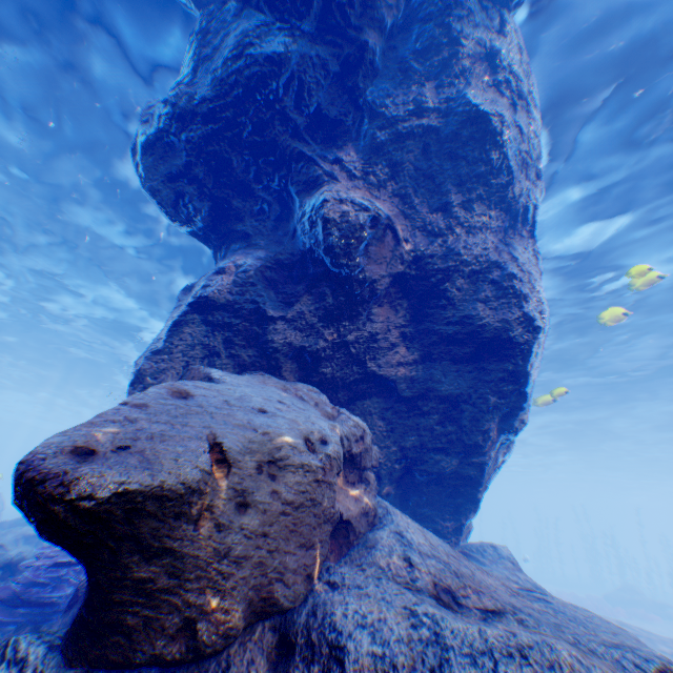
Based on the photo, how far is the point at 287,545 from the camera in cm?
250

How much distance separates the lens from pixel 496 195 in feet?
18.5

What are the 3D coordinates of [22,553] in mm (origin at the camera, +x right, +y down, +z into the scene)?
(-6417, 4439, 6879)

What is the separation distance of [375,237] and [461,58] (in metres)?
3.30

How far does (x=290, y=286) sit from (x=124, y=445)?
3.66 metres

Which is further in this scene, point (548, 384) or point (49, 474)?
point (548, 384)

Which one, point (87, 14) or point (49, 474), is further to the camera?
point (87, 14)

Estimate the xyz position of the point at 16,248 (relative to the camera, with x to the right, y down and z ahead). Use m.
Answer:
(-13.89, -3.81, 14.60)

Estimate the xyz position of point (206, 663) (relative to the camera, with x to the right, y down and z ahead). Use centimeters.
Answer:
(-75, 189, 195)

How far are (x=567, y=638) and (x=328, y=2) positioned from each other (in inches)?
281

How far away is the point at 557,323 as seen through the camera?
50.5 feet

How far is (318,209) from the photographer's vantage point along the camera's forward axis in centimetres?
455

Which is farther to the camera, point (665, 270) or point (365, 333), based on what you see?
point (665, 270)

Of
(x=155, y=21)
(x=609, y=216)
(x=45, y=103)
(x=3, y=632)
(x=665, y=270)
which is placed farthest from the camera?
(x=665, y=270)

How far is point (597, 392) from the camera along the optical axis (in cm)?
2180

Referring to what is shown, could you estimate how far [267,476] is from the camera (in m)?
2.58

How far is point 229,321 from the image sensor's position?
500 centimetres

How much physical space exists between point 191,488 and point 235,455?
45 cm

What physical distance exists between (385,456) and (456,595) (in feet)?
8.86

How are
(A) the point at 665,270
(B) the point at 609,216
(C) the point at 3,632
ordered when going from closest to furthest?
1. (C) the point at 3,632
2. (B) the point at 609,216
3. (A) the point at 665,270

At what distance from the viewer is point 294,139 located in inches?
204

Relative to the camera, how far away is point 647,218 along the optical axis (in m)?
10.1

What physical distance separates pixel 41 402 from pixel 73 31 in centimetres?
4812
